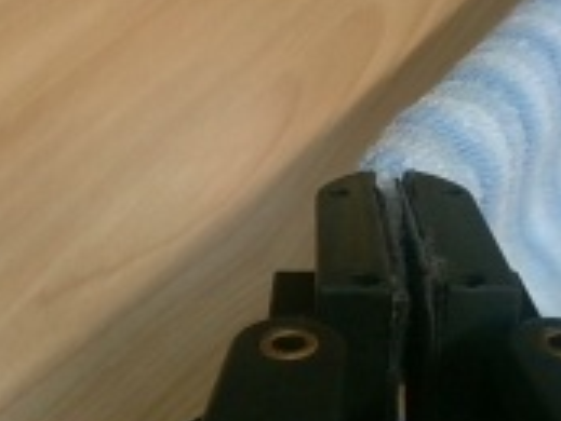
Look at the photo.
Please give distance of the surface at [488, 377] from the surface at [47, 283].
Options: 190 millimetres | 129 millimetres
129 millimetres
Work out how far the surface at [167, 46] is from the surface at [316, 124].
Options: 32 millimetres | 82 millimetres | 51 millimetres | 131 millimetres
51 millimetres
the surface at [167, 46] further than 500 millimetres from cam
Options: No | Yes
No
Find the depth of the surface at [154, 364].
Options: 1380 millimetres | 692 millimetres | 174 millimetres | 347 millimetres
174 millimetres
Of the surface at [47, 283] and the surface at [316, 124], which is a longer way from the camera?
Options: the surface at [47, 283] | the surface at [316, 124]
the surface at [316, 124]
